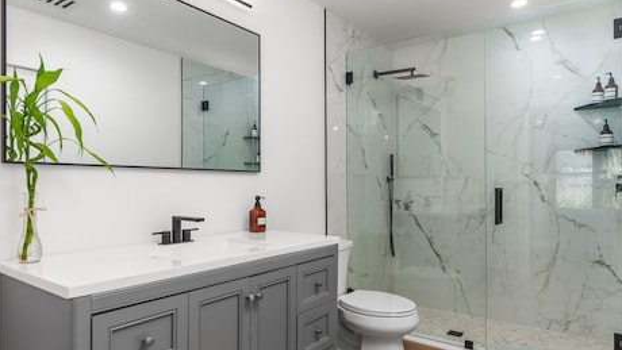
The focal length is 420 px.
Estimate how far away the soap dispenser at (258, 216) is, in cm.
213.7
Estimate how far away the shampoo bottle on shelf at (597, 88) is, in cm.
271.4
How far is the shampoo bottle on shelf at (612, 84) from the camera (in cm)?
264.4
